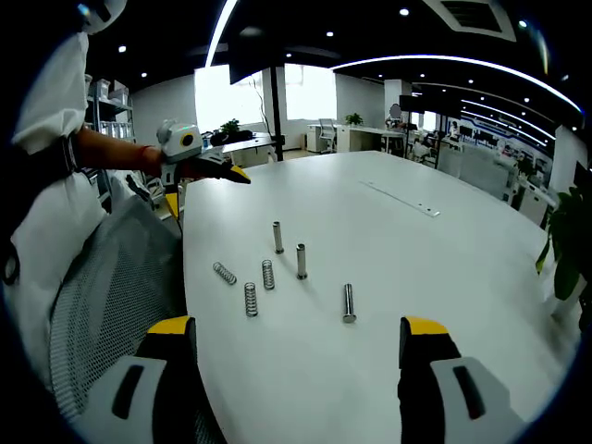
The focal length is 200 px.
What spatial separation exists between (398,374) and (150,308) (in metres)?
0.328

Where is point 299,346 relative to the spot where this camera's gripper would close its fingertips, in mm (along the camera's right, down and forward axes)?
(-4, 72, 72)

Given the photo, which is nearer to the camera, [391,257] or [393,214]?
[391,257]

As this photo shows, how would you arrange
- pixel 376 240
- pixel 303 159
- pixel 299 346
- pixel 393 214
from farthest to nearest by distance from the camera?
pixel 303 159, pixel 393 214, pixel 376 240, pixel 299 346

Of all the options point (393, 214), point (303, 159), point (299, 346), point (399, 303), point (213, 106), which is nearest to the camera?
point (299, 346)

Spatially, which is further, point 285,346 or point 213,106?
point 213,106

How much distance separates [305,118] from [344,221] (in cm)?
517.1

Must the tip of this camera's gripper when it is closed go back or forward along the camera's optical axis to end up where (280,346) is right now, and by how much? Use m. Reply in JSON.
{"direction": "forward", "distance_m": 0.073}

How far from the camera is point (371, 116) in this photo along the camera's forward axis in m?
5.267

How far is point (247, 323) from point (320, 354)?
0.100 meters

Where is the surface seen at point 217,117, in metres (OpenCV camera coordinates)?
(-1.847, -2.581, 3.658)

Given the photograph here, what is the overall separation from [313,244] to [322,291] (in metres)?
0.112

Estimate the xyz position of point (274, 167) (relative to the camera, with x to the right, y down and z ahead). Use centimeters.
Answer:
(-11.0, -27.9, 84.2)

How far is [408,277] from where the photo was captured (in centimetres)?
27.3

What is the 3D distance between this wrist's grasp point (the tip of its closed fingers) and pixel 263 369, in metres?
0.111

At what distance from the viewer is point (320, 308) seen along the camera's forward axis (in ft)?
0.800

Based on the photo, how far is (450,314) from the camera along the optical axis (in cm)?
20.1

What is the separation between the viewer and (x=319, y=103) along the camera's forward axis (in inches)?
179.06

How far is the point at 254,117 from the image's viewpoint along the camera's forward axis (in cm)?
402.2

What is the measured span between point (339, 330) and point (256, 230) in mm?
270

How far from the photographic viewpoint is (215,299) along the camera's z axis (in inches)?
10.14

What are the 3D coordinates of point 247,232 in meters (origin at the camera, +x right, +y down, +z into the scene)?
(-0.108, 0.005, 0.404)

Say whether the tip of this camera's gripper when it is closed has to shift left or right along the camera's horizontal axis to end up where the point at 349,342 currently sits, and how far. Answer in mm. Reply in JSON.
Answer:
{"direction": "right", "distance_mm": 55}

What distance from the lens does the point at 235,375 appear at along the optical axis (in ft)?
0.539

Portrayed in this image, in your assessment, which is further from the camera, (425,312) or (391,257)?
(391,257)

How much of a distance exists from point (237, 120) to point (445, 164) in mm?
3015

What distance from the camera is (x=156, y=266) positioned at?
278mm
